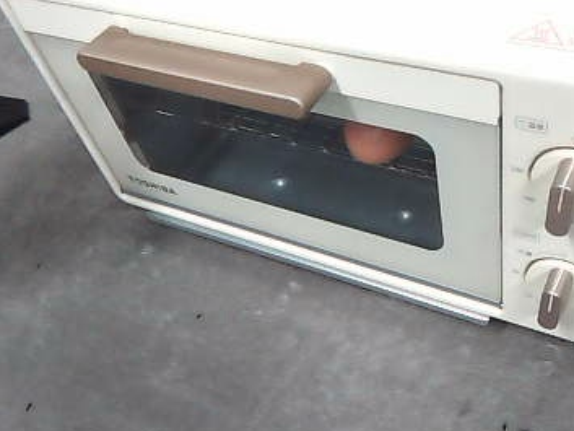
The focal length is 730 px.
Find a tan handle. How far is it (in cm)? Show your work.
Location: (275, 88)
Edge pixels: (199, 97), (208, 49)
Size in pixels = √((208 − 199)² + (97 − 49)²) = 49 px
Real size ≈ 2.4 cm
Depth = focal length × real size / size in pixels = 730 × 2.4 / 49 = 35.8 cm
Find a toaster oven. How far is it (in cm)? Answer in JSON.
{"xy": [430, 101], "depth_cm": 32.1}
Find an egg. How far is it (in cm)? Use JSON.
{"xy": [373, 145], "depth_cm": 40.3}
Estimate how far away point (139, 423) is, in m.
0.460
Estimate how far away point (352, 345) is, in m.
0.468
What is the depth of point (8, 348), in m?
0.515
